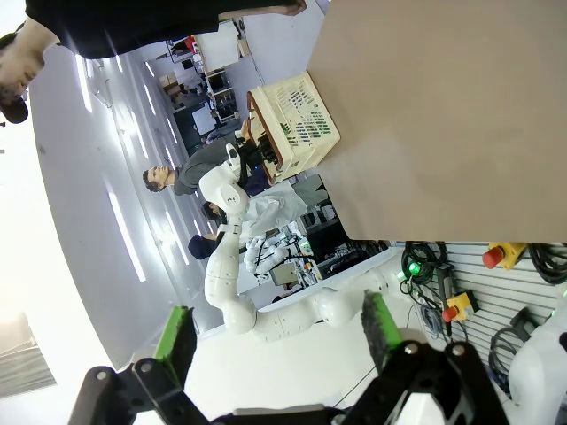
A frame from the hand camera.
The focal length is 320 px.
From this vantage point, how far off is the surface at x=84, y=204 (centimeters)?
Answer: 251.1 cm
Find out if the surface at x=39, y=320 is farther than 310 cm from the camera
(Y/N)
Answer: N
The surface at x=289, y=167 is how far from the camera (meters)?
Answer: 1.050 m
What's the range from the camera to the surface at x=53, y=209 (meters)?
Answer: 1.966 m
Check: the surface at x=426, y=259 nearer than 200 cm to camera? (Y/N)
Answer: Y
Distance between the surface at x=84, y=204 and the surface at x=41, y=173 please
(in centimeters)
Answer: 65.4 cm
